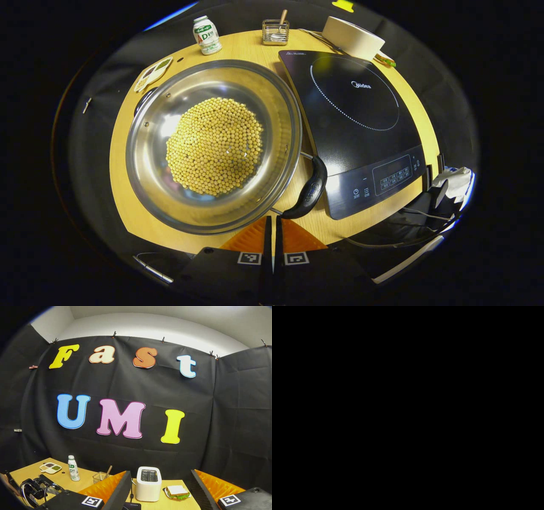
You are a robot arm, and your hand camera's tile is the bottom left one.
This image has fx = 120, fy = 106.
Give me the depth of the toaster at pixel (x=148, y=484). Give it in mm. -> 449 millimetres
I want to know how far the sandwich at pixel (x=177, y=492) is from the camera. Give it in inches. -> 18.6 inches
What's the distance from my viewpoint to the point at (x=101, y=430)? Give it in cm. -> 95.0 centimetres
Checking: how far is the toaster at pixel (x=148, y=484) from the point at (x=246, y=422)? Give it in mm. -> 856 millimetres
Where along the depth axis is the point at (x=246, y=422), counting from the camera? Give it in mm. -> 623 millimetres
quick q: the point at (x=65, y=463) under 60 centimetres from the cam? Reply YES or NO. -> NO
